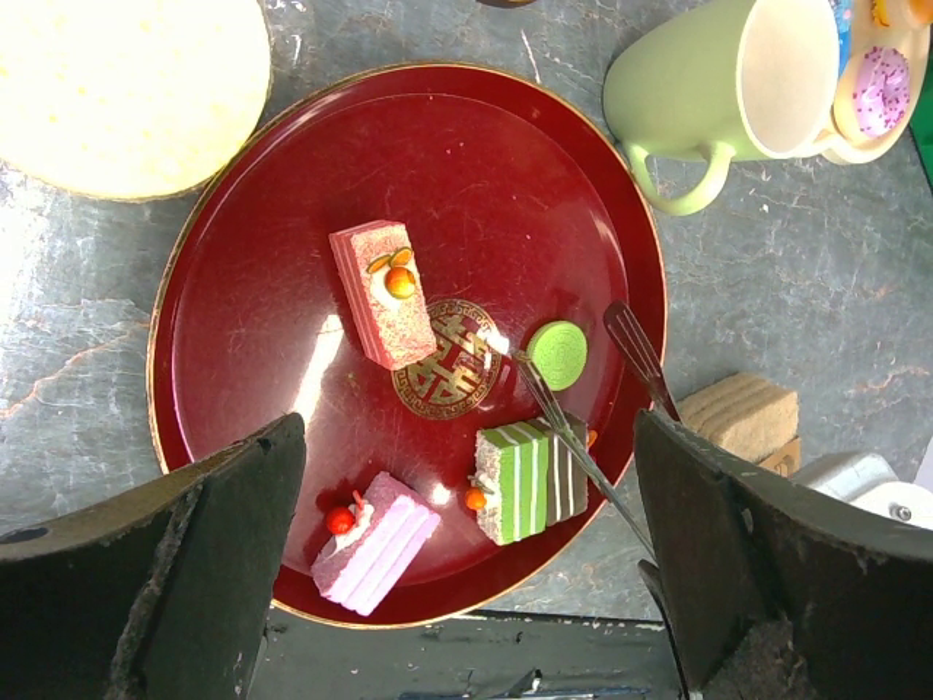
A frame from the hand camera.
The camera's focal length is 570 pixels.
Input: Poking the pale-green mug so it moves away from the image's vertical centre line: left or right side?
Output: left
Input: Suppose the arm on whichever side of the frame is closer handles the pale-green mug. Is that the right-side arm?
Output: yes
